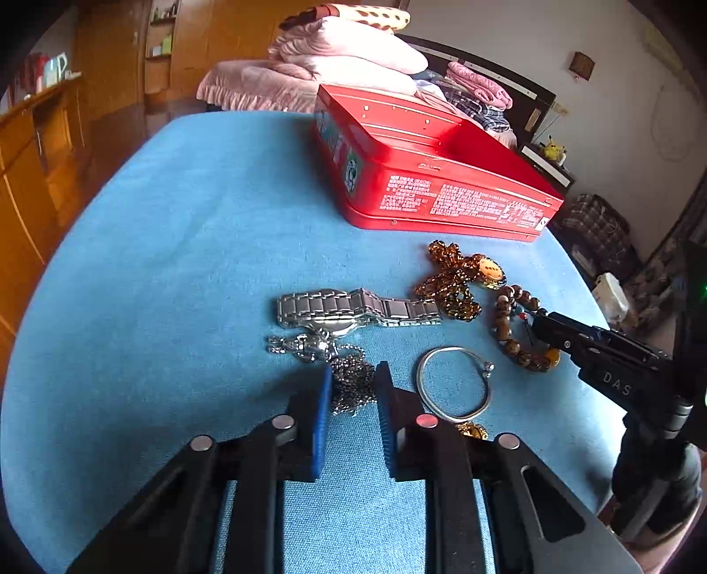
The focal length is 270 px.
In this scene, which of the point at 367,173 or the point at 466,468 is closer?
the point at 466,468

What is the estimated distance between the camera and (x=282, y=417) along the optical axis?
0.08 metres

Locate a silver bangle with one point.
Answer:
(455, 382)

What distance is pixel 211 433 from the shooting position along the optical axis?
0.10m

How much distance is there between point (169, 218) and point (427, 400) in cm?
21.0

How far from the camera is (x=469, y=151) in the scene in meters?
0.35

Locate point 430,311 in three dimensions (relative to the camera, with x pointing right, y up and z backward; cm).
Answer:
(4.6, -0.6, -15.9)

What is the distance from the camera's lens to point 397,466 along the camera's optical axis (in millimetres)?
65

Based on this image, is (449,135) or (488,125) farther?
(488,125)

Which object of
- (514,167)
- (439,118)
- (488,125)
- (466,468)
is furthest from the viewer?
(488,125)

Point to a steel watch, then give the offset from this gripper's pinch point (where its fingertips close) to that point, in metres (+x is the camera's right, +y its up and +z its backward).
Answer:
(354, 309), offset (0.001, 0.030, -0.013)

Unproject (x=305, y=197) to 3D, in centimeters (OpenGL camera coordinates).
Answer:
(-3.9, 8.4, -20.7)

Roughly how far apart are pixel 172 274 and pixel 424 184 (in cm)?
17.5

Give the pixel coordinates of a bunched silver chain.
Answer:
(351, 384)

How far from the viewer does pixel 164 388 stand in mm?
99

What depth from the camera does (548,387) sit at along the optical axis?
0.15 m

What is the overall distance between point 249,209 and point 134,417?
159 millimetres

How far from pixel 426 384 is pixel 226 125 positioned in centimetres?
37.9

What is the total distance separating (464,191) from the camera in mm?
186

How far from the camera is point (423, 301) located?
0.16 metres
